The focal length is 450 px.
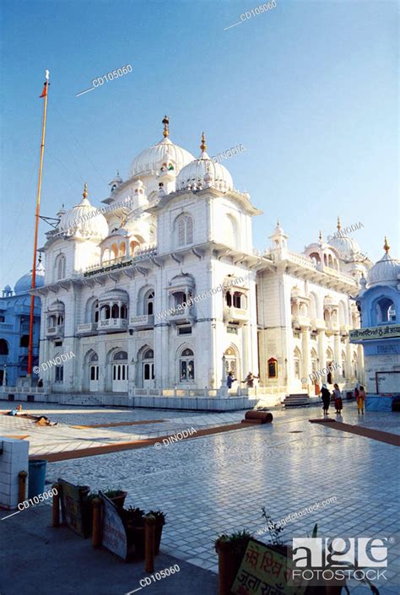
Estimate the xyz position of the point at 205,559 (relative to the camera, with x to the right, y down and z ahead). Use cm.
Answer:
(6, 276, 477)

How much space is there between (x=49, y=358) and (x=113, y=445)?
2713 centimetres

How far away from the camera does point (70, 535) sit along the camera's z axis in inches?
215

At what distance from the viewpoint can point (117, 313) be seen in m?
33.1

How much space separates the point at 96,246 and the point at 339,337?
21.7 metres

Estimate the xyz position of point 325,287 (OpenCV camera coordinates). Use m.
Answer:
(10.43, -0.84, 37.66)

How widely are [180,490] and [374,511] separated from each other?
303 centimetres

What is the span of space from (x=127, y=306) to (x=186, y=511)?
27182 mm

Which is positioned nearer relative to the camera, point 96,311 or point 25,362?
point 96,311

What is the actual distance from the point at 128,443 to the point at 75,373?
2374cm

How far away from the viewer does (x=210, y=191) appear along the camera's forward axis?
1061 inches

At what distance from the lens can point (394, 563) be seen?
4598mm

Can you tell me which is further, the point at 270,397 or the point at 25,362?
the point at 25,362

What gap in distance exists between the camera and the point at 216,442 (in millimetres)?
12562

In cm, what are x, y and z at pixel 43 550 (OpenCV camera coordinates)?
(-173, 280, 500)

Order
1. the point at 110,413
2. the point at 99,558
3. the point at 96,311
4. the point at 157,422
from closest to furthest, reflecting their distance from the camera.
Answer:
the point at 99,558 < the point at 157,422 < the point at 110,413 < the point at 96,311

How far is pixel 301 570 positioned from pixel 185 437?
1036 cm

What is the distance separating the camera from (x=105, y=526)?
16.7ft

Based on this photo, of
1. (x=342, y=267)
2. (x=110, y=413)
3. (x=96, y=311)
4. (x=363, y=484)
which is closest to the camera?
(x=363, y=484)

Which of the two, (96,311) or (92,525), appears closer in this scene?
(92,525)

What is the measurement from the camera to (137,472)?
9.02 metres

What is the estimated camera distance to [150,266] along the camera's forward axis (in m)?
30.5

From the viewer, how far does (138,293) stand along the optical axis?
3206cm
